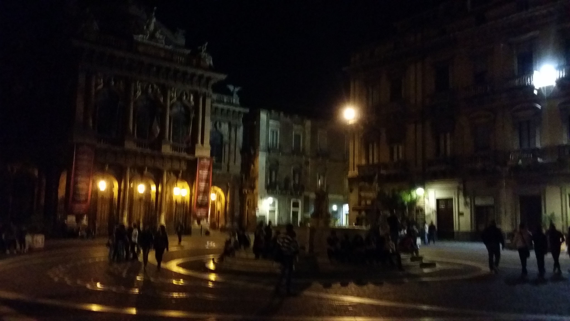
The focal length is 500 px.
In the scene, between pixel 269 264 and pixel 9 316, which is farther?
pixel 269 264

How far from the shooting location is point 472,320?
30.8ft

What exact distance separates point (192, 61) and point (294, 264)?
30780 millimetres

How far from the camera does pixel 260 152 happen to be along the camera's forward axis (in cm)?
4950

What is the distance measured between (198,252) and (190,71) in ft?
67.1

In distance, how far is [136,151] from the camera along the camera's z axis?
37.4 meters

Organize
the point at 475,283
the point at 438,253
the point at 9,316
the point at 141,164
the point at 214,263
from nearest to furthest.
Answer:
the point at 9,316
the point at 475,283
the point at 214,263
the point at 438,253
the point at 141,164

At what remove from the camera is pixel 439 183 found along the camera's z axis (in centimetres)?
3431

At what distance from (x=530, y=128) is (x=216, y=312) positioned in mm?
26597

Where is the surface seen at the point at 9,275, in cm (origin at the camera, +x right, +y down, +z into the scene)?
(-835, 348, 1514)

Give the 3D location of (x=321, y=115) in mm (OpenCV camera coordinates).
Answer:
(4006, -5027, 55531)

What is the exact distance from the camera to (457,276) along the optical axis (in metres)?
15.9

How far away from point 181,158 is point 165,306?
30.2 metres

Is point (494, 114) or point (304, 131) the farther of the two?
point (304, 131)

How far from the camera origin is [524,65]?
31.0 meters

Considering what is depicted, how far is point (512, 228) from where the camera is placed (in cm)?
3025

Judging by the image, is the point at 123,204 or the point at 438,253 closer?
the point at 438,253

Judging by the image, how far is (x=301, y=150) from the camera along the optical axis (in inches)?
2078

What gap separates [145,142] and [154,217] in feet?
19.1

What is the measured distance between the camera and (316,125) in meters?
54.2

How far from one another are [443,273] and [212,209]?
3219 cm

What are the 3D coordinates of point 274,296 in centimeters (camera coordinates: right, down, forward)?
(-24, 319, 1177)

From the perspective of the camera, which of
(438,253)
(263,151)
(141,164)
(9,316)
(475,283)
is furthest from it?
(263,151)
